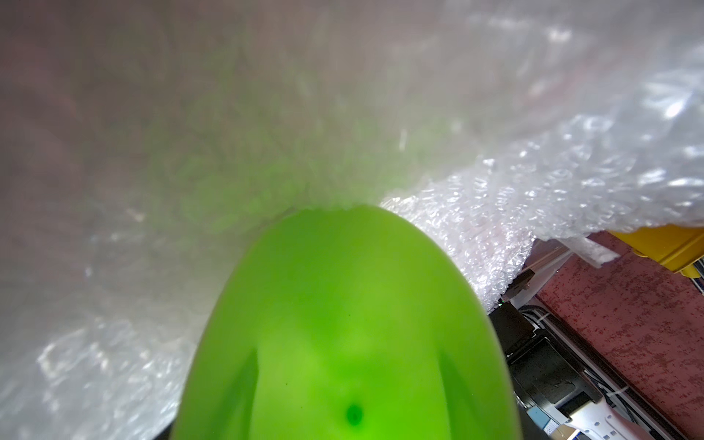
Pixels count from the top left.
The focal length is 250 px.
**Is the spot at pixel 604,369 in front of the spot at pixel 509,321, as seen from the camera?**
No.

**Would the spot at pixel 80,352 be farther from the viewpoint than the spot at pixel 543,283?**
No.

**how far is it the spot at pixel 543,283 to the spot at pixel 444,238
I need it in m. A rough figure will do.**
0.66 meters.

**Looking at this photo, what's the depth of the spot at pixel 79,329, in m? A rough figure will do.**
0.08 meters.

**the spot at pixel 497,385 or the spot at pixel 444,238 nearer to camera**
The spot at pixel 497,385.

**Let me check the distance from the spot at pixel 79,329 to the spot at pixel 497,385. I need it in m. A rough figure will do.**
0.13 meters.

